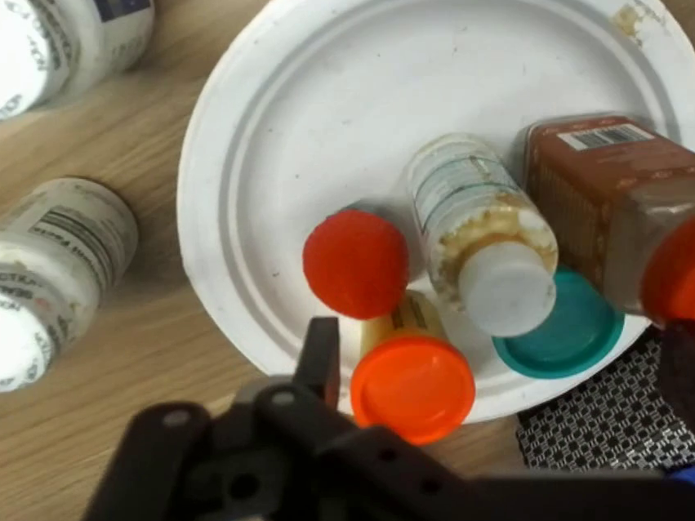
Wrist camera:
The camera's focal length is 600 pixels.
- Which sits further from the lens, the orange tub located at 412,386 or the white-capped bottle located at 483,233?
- The orange tub is more distant.
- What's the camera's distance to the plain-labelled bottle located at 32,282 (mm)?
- 192 mm.
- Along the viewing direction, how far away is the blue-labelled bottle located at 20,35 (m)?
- It's 0.146 m away.
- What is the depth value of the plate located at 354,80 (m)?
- Around 0.230 m.
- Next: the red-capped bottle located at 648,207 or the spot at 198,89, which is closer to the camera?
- The red-capped bottle located at 648,207 is nearer the lens.
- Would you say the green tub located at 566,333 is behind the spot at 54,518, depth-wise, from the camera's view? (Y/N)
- N
